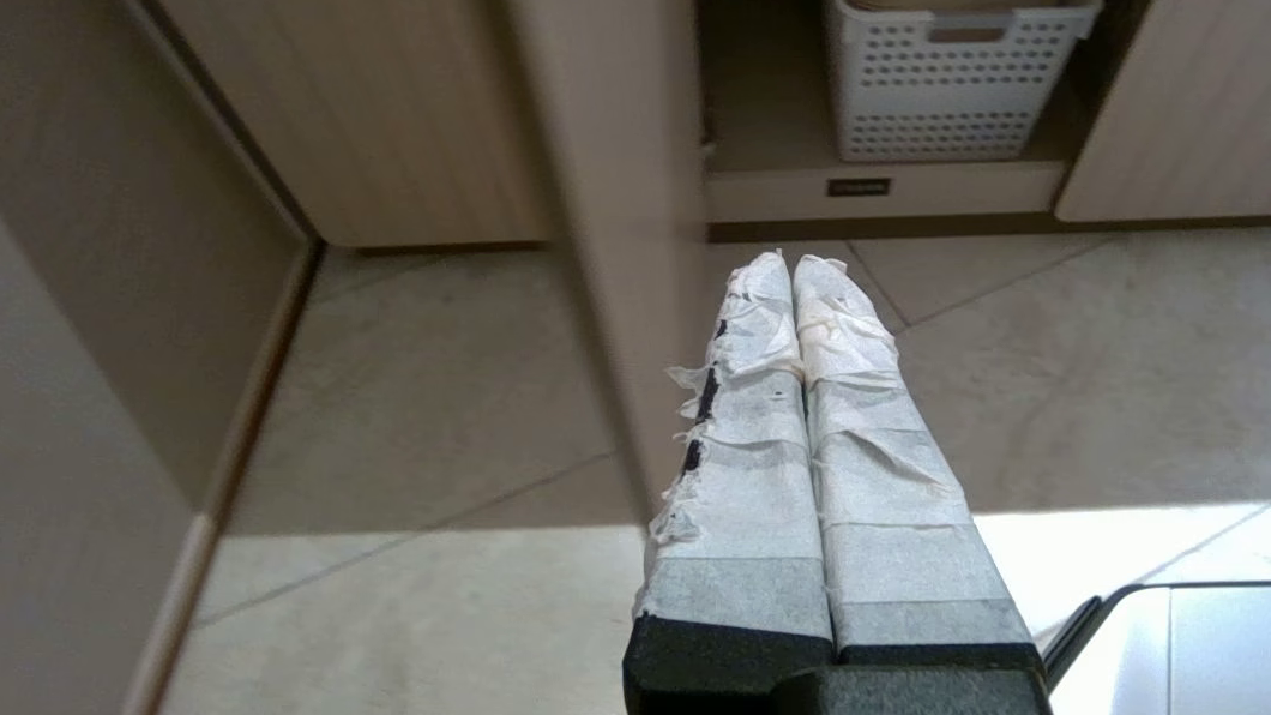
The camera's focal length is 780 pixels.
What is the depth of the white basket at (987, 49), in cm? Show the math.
Actual span ≈ 24.8 cm
Edge pixels: (831, 62), (1075, 43)
Apparent span = sqrt((1075 - 831)^2 + (62 - 43)^2) = 245 px
Depth = focal length * actual span / apparent span = 780 * 24.8 / 245 = 79.0 cm
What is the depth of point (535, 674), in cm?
69.1
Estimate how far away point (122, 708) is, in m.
0.648
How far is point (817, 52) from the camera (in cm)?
102.9
